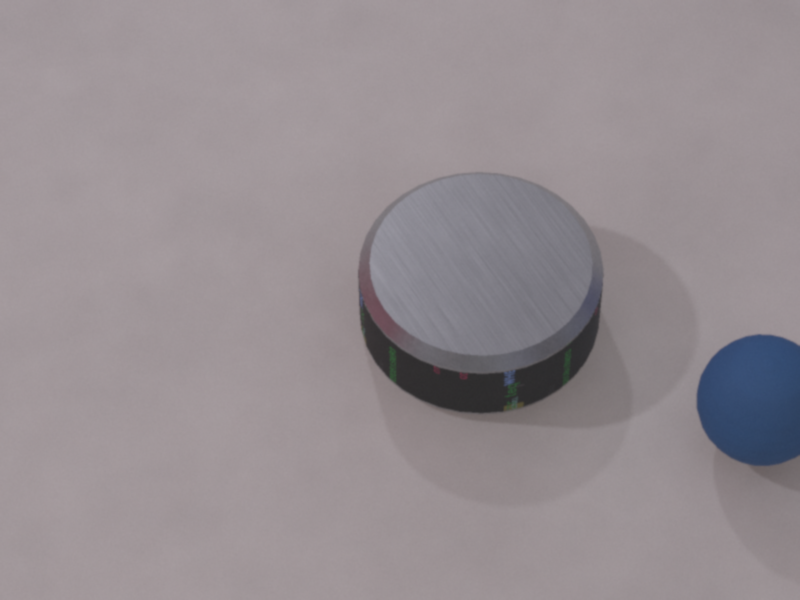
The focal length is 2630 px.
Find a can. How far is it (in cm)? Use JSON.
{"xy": [480, 292], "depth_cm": 90.3}
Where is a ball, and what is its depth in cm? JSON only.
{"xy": [753, 400], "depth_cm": 87.0}
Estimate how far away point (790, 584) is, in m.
0.877
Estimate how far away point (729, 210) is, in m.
0.965
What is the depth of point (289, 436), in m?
0.911
